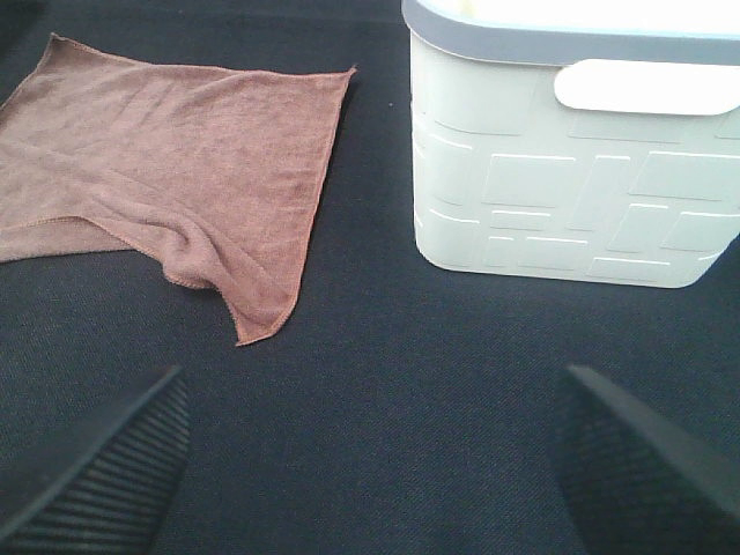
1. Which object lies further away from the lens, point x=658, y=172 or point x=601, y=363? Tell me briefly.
Point x=601, y=363 is further.
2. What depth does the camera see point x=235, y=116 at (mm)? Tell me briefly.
Its depth is about 569 mm.
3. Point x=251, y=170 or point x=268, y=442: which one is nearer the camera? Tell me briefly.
Going with point x=268, y=442.
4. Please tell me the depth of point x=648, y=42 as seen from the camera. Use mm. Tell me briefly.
Maybe 278 mm.
